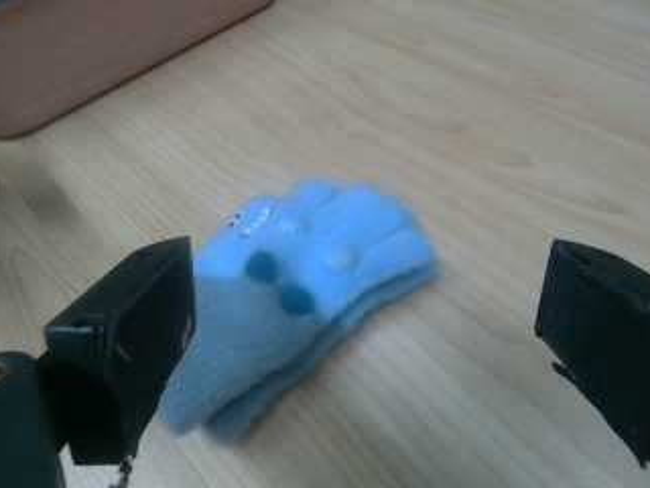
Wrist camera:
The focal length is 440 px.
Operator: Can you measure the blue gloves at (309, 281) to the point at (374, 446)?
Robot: 6.4 centimetres
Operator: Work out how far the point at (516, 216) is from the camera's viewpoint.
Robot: 21.4 centimetres
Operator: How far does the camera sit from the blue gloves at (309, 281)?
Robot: 17.3 centimetres
